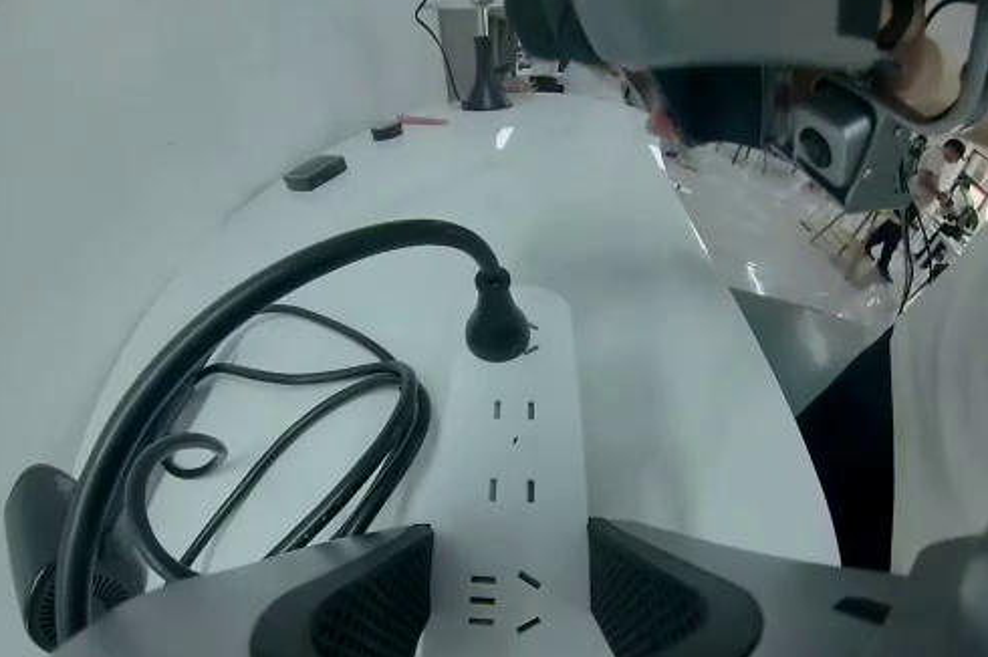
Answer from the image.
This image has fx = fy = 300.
how wide would u say the black plug @ 499,325 is
22 mm

What length does the black plug @ 499,325 have?
38 mm

In terms of distance to the camera, which is greater: the black plug @ 499,325 or the white power strip @ 513,641?
the black plug

